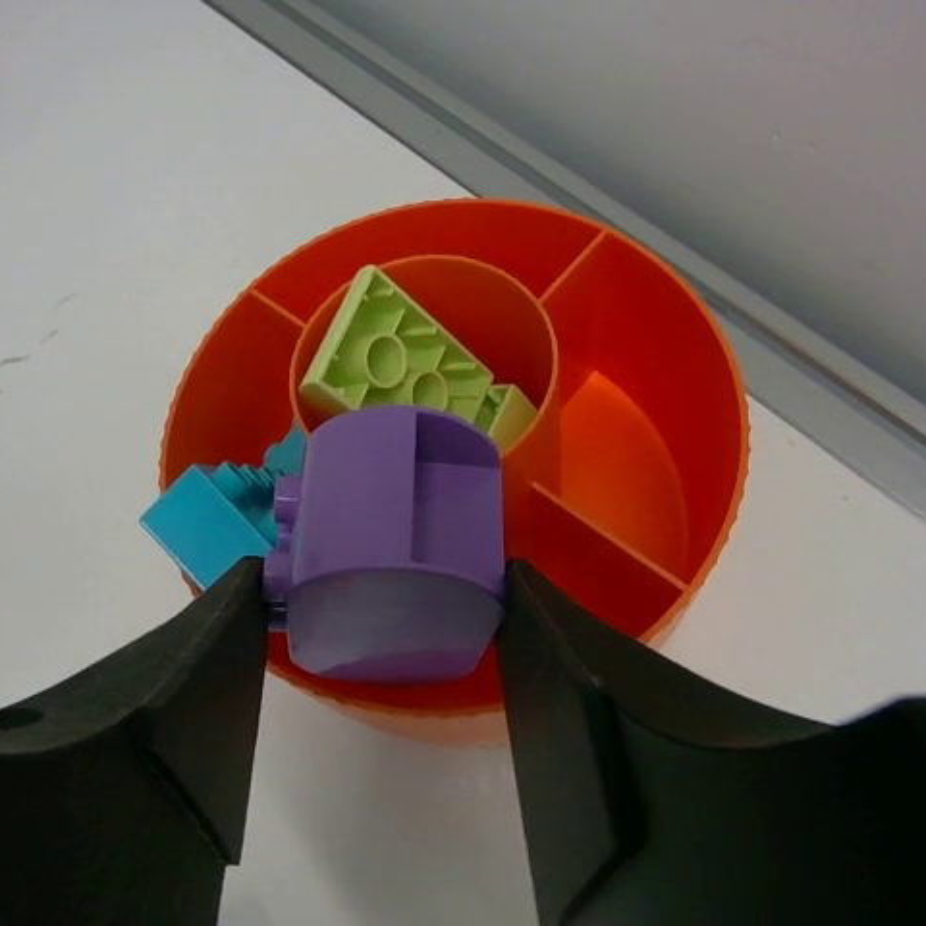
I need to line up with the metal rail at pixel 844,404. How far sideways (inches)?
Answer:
7.0in to the right, roughly.
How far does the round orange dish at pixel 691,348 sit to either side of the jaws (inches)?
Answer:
Something like 3.3in to the right.
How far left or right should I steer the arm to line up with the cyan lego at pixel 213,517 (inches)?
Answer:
About 1.5in to the left, I think.
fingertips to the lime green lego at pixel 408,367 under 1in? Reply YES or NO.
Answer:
NO.
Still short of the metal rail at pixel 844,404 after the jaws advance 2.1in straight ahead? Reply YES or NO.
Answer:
YES.
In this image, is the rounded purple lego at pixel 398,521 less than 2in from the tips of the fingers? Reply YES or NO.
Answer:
YES.
